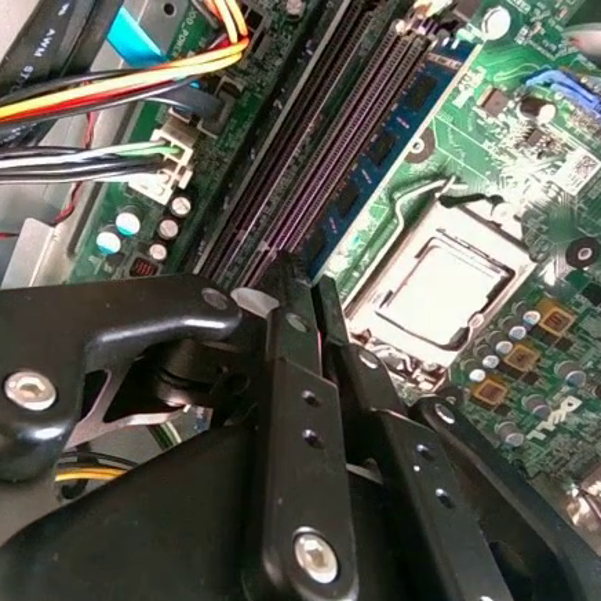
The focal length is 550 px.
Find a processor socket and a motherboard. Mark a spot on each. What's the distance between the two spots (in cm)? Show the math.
Processor socket: pixel (456, 268), depth ≈ 18.8 cm
Motherboard: pixel (490, 189), depth ≈ 17.9 cm
Offset in the image plane ≈ 2.6 cm
Depth offset = 18.8 − 17.9 = 0.9 cm
Straight-line distance = √(offset in the image plane² + depth offset²) = √(2.6² + 0.9²) = 2.8 cm
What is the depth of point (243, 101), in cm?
16.2
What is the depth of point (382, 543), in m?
0.081
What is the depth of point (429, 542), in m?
0.076
